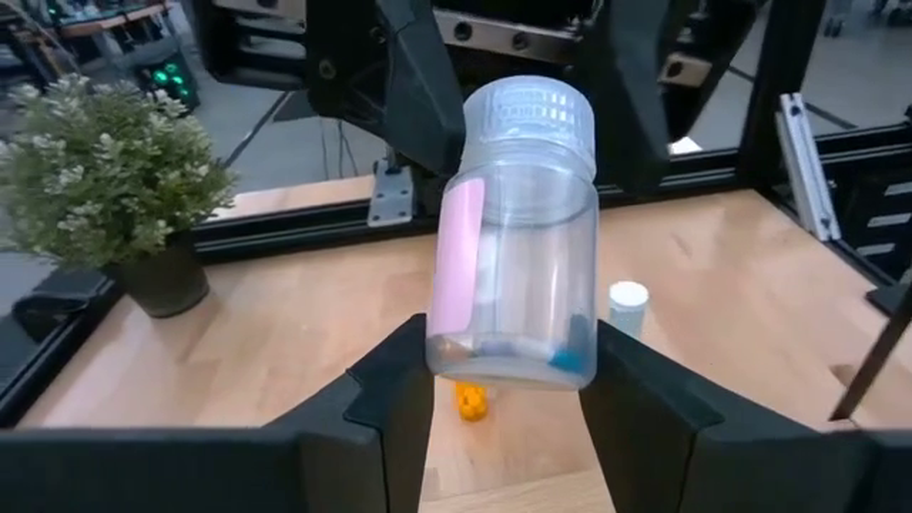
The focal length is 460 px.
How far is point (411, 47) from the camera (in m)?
0.10
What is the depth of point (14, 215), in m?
0.34
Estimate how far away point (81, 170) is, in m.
0.34
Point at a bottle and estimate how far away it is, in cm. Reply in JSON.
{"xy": [510, 314], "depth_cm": 7.8}
